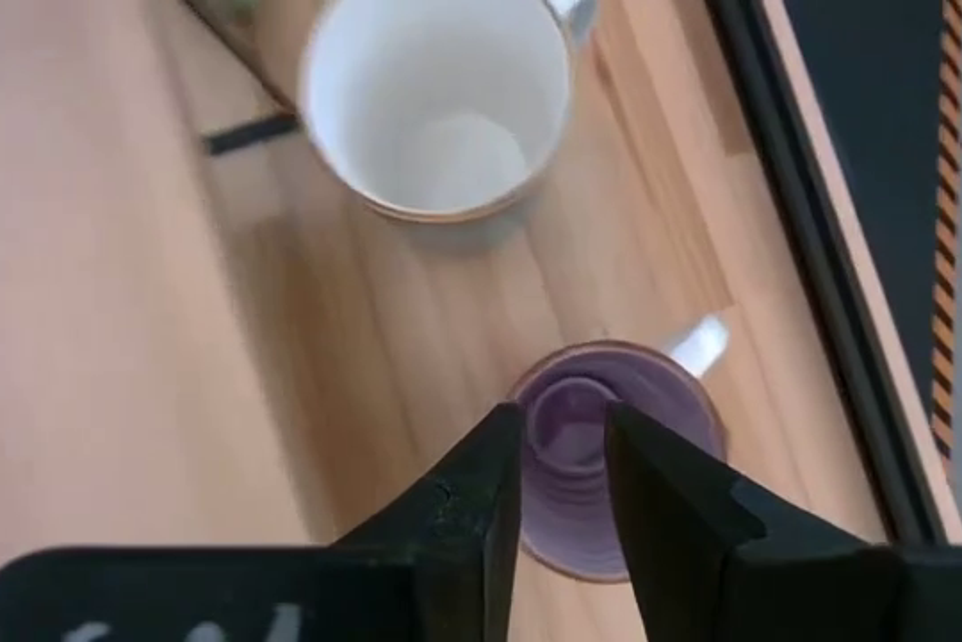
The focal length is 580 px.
Query: After rotating the photo 90 degrees clockwise, is the small lavender mug at (603,371) higher or lower than the white mug at (437,77)?
A: higher
B: lower
Result: B: lower
Query: In the horizontal range covered by the white mug at (437,77) and the small lavender mug at (603,371), is the small lavender mug at (603,371) at the left or right end?
A: right
B: left
Result: A: right
